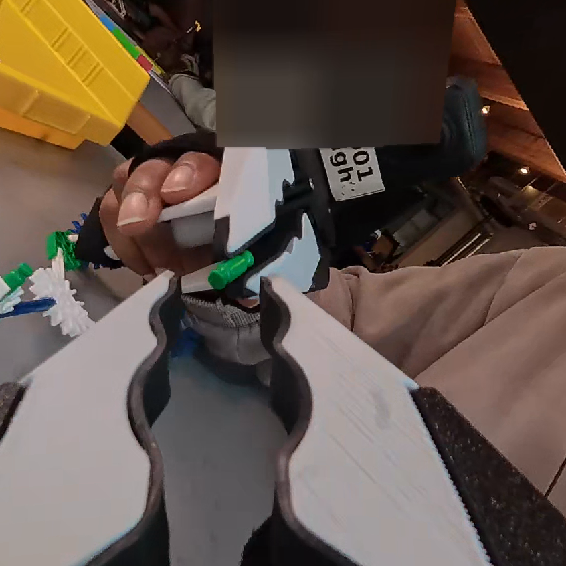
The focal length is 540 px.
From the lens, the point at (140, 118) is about 26 in away.
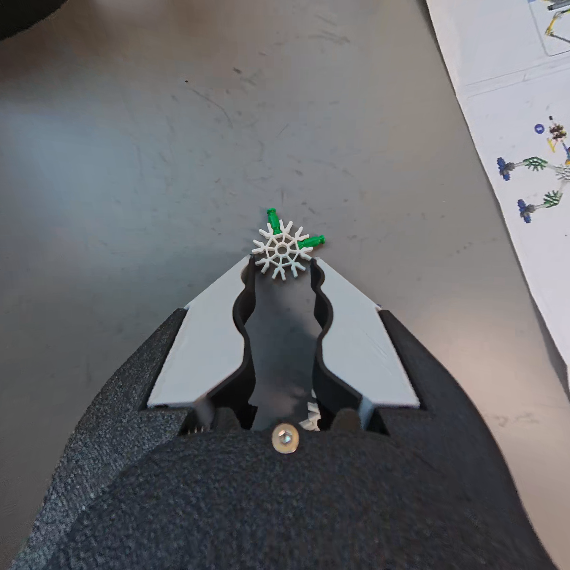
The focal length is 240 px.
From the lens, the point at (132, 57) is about 7 in away.
